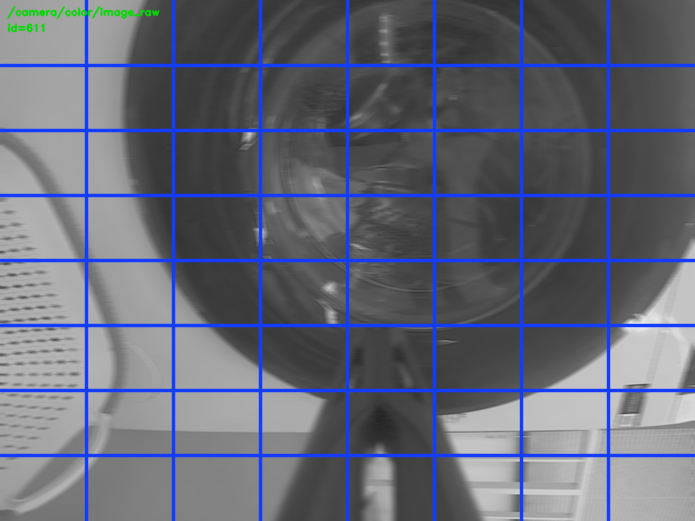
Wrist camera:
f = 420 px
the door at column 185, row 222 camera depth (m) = 0.395
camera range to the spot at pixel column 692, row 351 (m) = 0.400
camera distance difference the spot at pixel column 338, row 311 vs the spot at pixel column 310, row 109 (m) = 0.059
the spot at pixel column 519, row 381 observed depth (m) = 0.408
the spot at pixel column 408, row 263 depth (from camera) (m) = 0.440
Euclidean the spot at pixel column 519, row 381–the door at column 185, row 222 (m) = 0.362
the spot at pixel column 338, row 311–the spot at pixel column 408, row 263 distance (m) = 0.092
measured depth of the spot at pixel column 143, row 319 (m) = 0.488
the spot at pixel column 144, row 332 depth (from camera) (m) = 0.497
